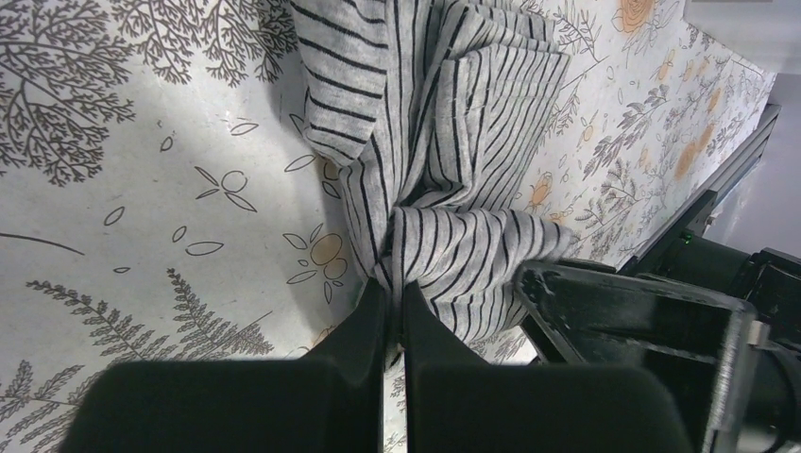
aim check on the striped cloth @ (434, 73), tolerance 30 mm no
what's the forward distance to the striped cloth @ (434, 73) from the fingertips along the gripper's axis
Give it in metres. 0.040
